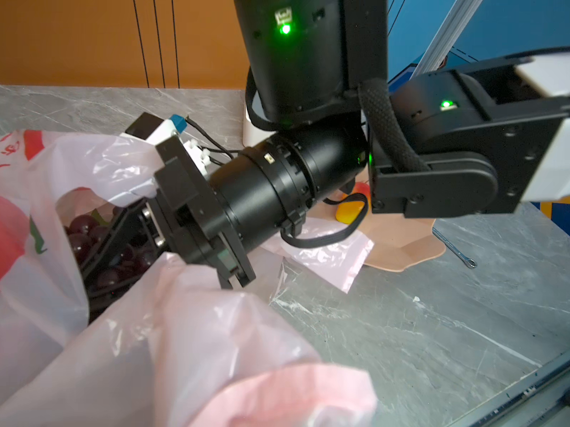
<question>Is the spot at pixel (235, 98) nearer the camera than the small metal pin @ (456, 251) is? Return a boolean.</question>
<answer>False</answer>
<question>Does the spot at pixel (405, 314) appear closer to the camera than the spot at pixel (128, 72) in this picture? Return a boolean.</question>
<answer>True</answer>
<question>The spot at pixel (537, 402) or the spot at pixel (424, 85), farther from camera?</question>
<answer>spot at pixel (537, 402)</answer>
<question>Is the spot at pixel (283, 30) less than 0.06m away from where the picture was taken? Return a boolean.</question>
<answer>False</answer>
<question>Camera distance of the spot at pixel (185, 174)? (Unit: meters)</question>
<answer>0.110</answer>
<question>The small metal pin @ (456, 251) to the spot at pixel (128, 72), how far? (Unit: meters)</question>
<answer>0.771</answer>
